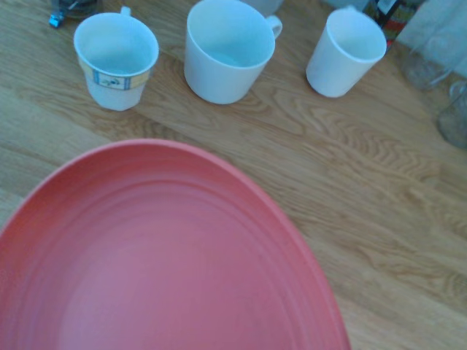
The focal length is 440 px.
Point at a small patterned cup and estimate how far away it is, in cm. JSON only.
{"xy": [117, 58], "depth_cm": 51.2}
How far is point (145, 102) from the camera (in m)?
0.534
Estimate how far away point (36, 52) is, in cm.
51.7
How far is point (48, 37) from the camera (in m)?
0.531
